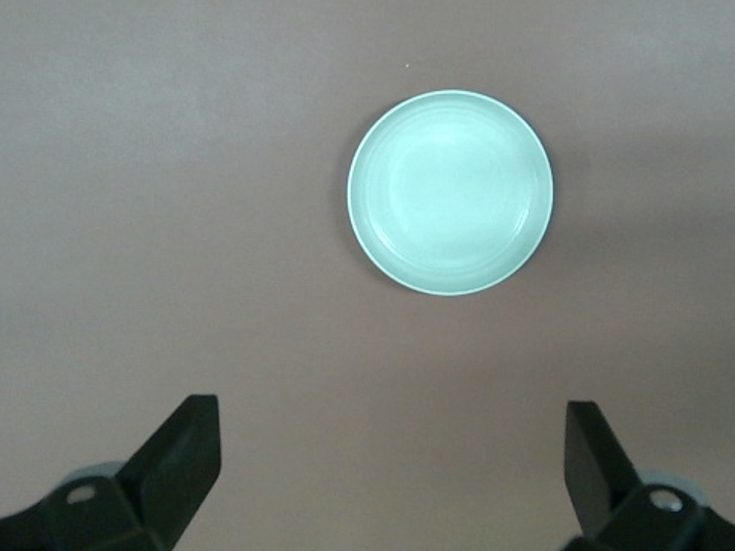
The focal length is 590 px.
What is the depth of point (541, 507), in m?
0.58
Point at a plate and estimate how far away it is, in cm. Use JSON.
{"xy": [450, 181], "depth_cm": 54.1}
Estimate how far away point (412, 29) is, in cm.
52.4
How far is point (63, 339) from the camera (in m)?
0.56
